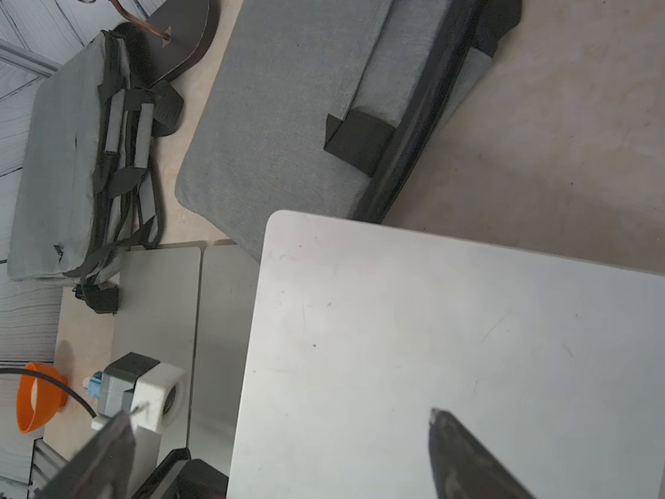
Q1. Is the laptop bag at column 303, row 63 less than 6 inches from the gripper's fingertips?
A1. No.

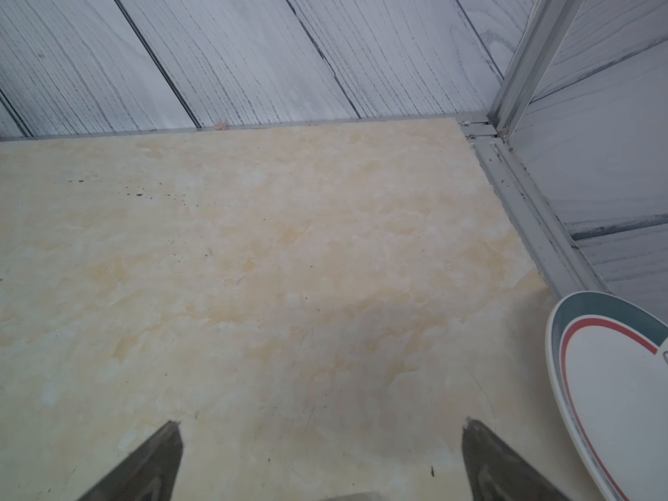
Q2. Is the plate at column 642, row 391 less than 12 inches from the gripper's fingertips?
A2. Yes.

